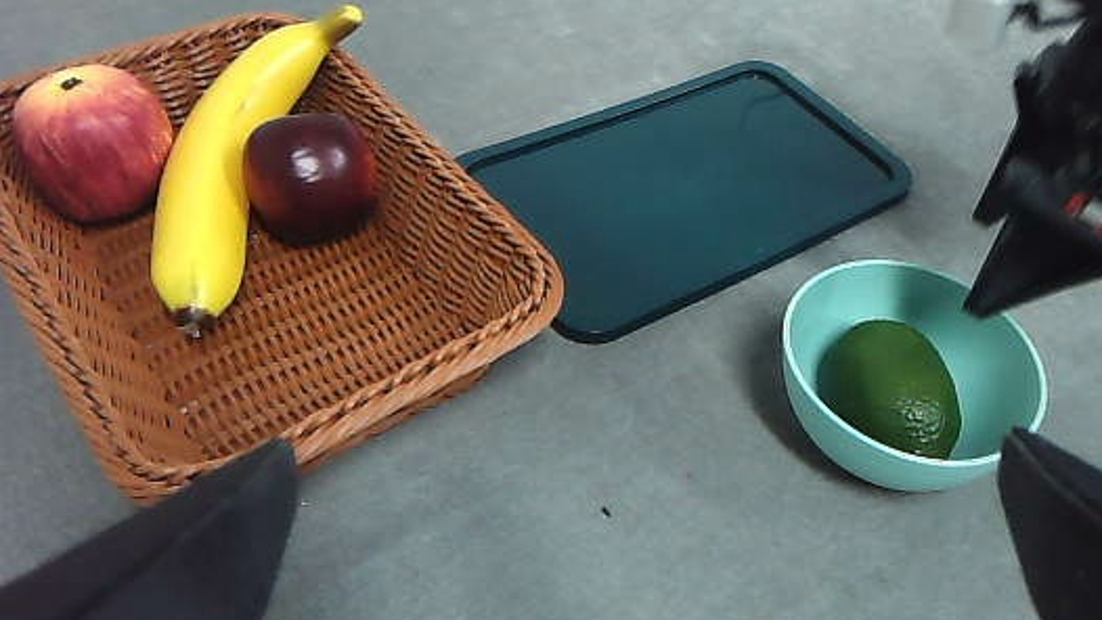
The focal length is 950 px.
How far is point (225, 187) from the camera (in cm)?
47.7
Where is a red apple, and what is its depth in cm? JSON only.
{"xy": [89, 124], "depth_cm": 46.3}
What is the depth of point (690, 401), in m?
0.475
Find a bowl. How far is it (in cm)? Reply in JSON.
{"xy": [987, 355], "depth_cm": 47.2}
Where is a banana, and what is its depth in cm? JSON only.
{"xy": [202, 214], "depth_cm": 46.1}
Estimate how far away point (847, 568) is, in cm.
41.8
